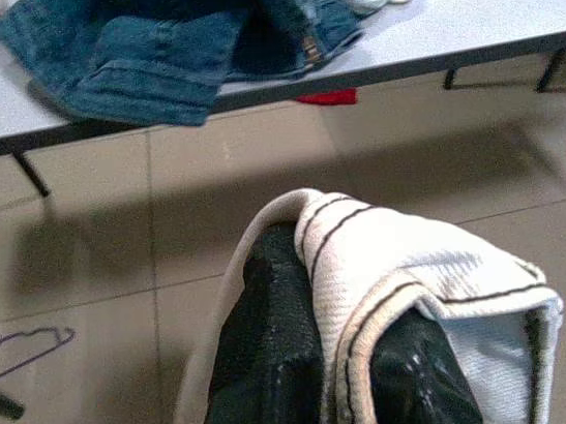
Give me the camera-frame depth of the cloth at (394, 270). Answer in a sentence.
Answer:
From the viewpoint of this photo, the cloth at (394, 270) is 67 millimetres away.
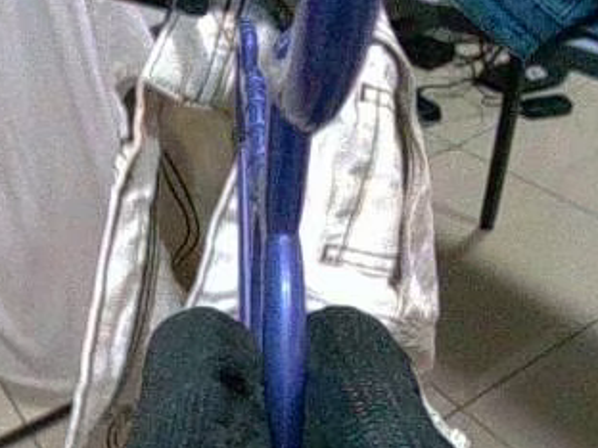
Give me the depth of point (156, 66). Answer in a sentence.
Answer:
From the viewpoint of this photo, point (156, 66) is 256 millimetres away.
